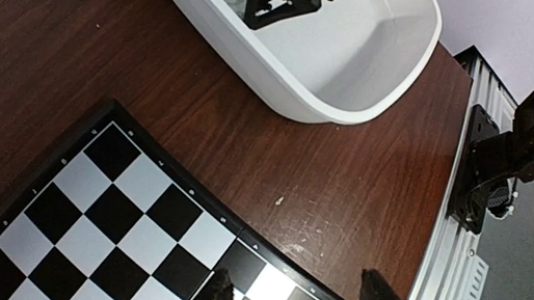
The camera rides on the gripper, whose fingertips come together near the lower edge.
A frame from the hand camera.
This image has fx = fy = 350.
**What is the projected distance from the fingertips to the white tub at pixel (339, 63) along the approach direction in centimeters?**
30.7 centimeters

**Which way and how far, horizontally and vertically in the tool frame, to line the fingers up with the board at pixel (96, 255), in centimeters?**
13.6 centimeters to the left; 8.7 centimeters down

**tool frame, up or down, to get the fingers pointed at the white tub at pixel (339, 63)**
Down

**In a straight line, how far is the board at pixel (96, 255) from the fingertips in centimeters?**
17.7 centimeters

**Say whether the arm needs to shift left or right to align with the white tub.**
Right

